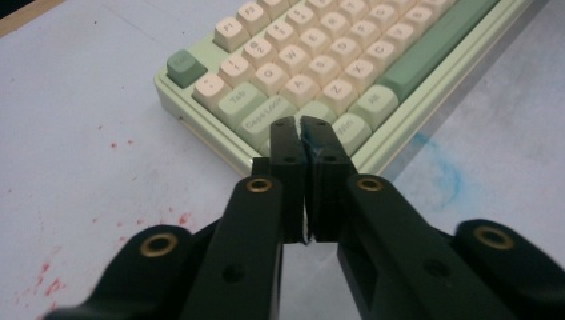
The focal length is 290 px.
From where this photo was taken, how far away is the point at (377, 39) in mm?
174 mm.
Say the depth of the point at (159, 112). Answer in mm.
207 mm.
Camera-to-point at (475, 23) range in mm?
174 mm.
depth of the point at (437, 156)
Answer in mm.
157 mm.
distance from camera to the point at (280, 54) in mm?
170 mm.
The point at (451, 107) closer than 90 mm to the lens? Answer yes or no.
No.
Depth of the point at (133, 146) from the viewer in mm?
195 mm.
